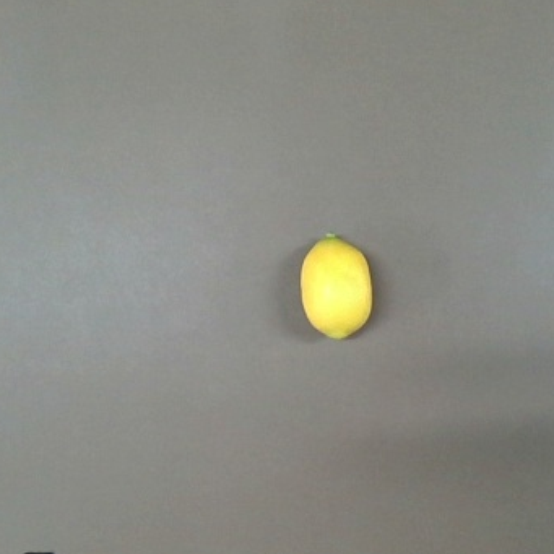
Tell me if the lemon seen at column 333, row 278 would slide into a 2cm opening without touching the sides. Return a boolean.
False
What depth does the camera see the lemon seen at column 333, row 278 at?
Somewhere near 0.516m.
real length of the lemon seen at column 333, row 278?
I'd put the lemon seen at column 333, row 278 at 0.087m.
